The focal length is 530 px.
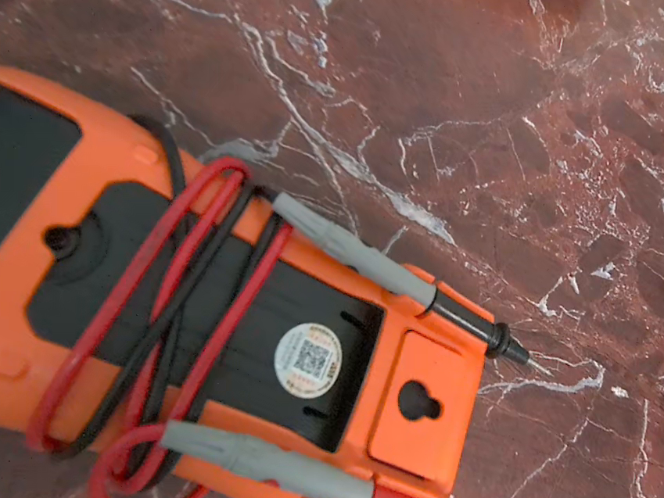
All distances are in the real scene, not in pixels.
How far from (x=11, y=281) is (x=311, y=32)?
14.0 cm

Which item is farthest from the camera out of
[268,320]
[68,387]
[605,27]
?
[605,27]

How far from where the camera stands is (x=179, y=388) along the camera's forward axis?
0.483ft

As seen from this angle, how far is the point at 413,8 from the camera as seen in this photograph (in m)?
0.245

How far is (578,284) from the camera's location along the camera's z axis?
0.783 feet

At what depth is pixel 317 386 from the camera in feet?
0.526

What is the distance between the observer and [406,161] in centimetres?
22.8

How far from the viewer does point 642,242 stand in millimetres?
256

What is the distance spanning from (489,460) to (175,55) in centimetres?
19.0

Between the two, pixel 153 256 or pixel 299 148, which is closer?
pixel 153 256

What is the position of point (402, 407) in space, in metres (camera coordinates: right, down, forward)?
(0.024, 0.048, 0.170)

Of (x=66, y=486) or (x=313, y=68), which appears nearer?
(x=66, y=486)

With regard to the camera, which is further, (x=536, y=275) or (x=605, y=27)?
(x=605, y=27)

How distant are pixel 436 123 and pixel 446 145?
0.035ft

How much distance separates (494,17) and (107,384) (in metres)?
0.225

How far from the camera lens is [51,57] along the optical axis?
203 millimetres

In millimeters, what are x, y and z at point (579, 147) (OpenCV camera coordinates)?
(130, -51, 256)

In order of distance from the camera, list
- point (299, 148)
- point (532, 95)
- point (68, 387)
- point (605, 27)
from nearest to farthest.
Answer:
point (68, 387)
point (299, 148)
point (532, 95)
point (605, 27)

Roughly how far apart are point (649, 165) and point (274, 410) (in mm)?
242

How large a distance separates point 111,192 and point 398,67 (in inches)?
5.22

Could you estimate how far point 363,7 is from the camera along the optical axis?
9.35 inches

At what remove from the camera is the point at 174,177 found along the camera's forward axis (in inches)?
6.26

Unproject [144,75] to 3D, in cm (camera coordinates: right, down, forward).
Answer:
(-6.1, -5.6, 20.9)
